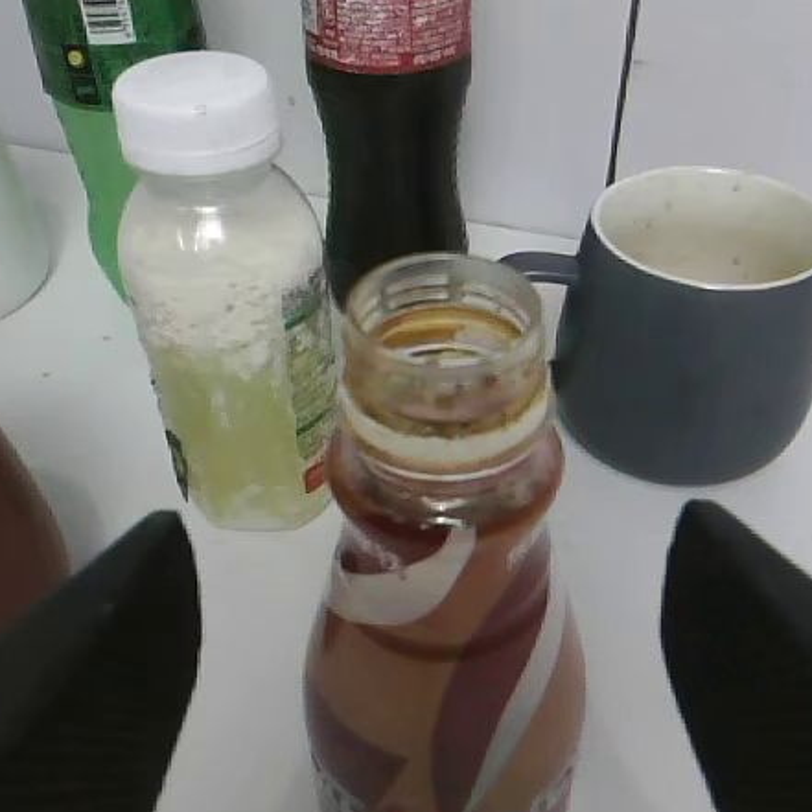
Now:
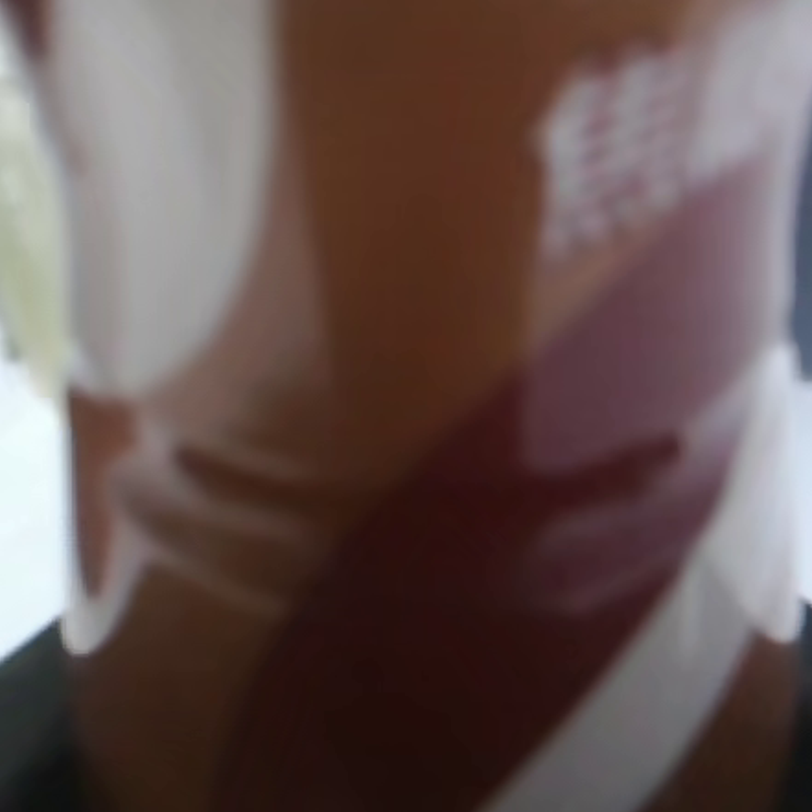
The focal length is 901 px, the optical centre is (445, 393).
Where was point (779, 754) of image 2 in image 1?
on the gripper
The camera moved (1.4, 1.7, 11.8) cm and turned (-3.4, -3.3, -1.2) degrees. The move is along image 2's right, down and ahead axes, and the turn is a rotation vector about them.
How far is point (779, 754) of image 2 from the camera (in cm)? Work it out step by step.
In image 1: it moves with the camera, so can't triangulate
Estimated depth: about 7.3 cm
